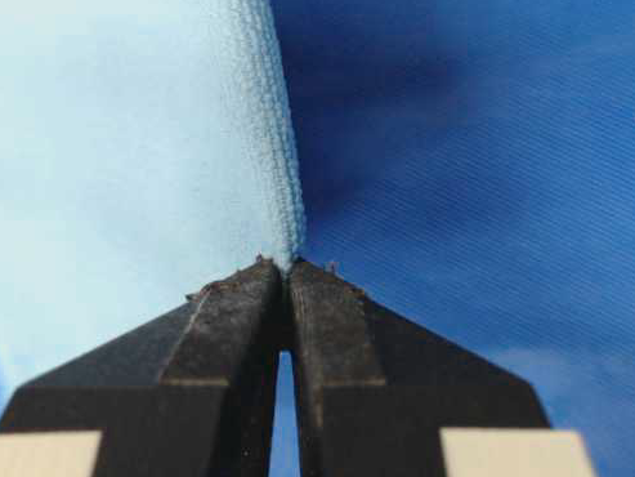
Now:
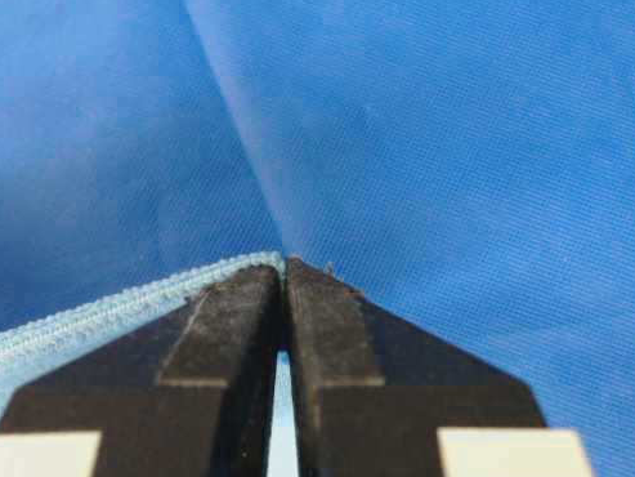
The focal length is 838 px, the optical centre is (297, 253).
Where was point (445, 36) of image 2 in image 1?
out of view
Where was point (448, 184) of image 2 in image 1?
out of view
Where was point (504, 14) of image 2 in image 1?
out of view
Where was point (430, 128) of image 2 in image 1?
out of view
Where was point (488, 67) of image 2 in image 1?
out of view
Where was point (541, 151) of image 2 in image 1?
out of view
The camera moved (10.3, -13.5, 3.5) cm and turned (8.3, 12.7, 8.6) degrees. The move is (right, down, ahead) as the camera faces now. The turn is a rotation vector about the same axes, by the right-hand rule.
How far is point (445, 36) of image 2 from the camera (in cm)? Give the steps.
Match in image 1: out of view, so can't triangulate
Depth ~ 26.4 cm
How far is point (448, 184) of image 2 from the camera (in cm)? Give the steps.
Match in image 1: out of view, so can't triangulate
Depth ~ 25.6 cm
